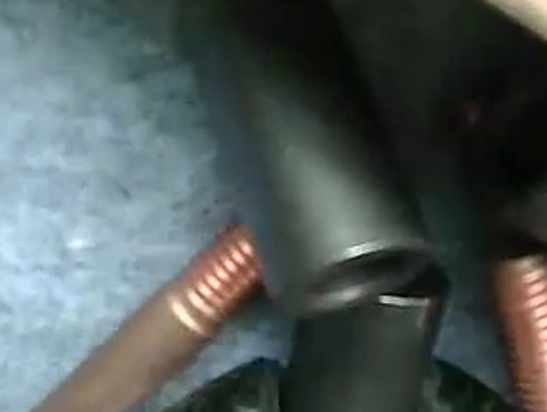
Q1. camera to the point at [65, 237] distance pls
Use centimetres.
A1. ~11.2 cm.

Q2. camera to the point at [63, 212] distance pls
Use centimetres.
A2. ~11.1 cm.

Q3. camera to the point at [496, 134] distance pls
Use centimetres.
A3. ~9.1 cm.

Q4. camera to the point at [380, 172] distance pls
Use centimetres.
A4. ~8.6 cm.

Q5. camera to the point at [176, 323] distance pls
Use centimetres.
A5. ~10.4 cm.

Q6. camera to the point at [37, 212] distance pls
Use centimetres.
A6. ~11.1 cm.

